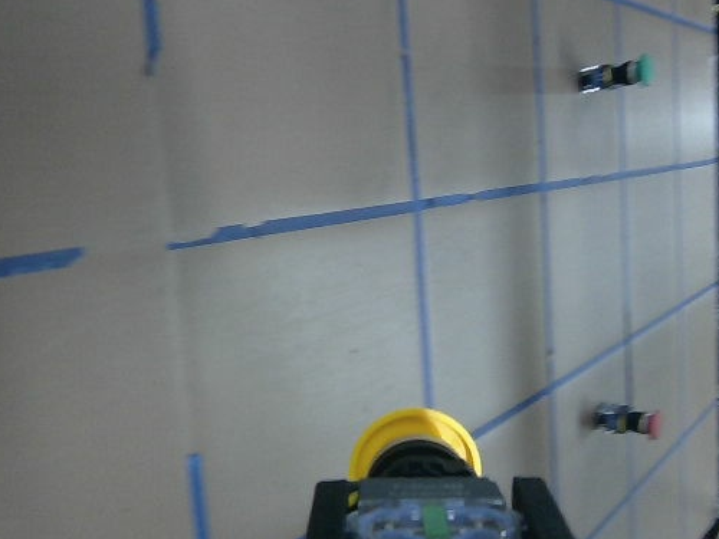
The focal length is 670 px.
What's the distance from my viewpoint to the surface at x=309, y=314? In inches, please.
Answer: 20 in
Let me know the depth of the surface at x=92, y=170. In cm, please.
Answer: 38 cm
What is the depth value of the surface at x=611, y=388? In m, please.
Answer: 0.93 m
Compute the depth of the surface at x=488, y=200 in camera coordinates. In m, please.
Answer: 0.69 m
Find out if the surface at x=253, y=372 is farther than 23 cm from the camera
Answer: Yes
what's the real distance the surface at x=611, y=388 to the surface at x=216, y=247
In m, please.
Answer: 0.69 m
